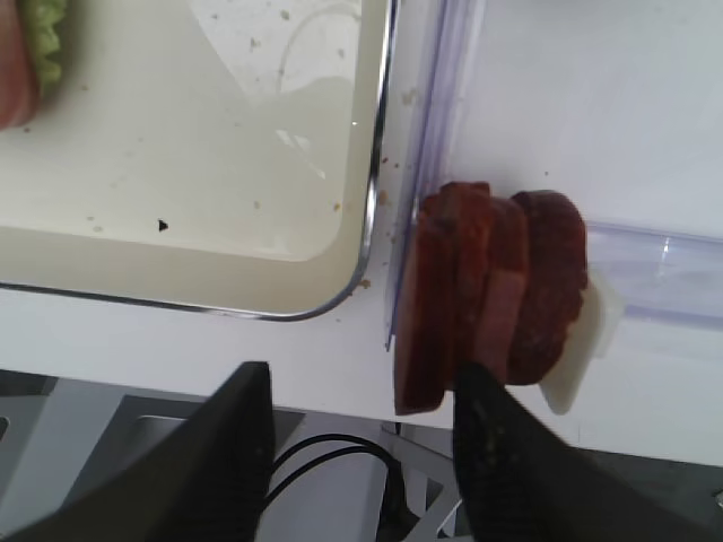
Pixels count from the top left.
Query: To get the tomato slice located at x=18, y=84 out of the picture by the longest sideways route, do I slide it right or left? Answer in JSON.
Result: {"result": "right"}
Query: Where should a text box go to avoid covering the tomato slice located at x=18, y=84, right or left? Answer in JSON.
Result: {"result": "right"}
